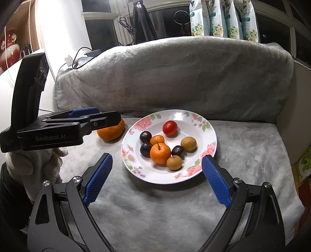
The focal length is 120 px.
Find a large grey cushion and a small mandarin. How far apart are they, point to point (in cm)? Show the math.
Large grey cushion: pixel (184, 77), depth ≈ 23.1 cm
Small mandarin: pixel (160, 153), depth ≈ 19.2 cm
Gap across the image ≈ 15.3 cm
Depth gap = 23.1 - 19.2 = 3.9 cm
Distance = sqrt(gap across the image^2 + depth gap^2) = sqrt(15.3^2 + 3.9^2) = 15.8 cm
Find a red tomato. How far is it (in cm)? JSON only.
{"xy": [170, 127], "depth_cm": 24.3}
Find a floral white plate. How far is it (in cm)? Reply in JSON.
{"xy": [194, 118], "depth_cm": 25.0}
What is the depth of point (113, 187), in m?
0.184
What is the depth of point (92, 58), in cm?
29.8
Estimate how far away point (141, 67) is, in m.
0.239
